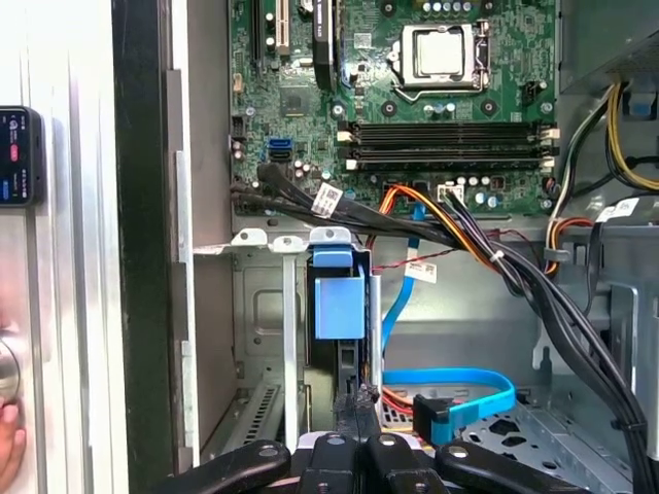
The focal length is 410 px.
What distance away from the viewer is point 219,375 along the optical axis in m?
0.278

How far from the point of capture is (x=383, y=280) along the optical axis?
32.5cm

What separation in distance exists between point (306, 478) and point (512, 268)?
0.207 metres

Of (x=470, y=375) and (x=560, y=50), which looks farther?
(x=560, y=50)

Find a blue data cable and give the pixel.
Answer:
[476, 410]

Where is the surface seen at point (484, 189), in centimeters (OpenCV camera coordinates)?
(11.7, -4.7, 30.4)

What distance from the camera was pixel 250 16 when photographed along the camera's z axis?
0.304 meters

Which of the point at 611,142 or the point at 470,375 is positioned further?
the point at 611,142

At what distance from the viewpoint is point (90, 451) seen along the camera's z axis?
0.345 metres

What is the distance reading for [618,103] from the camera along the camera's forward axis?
0.938ft

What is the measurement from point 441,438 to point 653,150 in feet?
1.018

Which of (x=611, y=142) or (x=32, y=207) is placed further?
(x=32, y=207)

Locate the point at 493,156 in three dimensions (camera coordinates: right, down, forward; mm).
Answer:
(122, -71, 299)

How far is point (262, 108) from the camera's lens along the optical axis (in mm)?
307

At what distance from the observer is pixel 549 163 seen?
0.934 feet

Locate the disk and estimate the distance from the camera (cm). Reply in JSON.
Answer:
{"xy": [338, 307], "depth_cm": 17.3}

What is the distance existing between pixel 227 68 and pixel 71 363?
0.274m

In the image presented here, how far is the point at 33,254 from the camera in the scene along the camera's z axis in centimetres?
33.6

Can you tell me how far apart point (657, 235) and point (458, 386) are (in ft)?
0.595
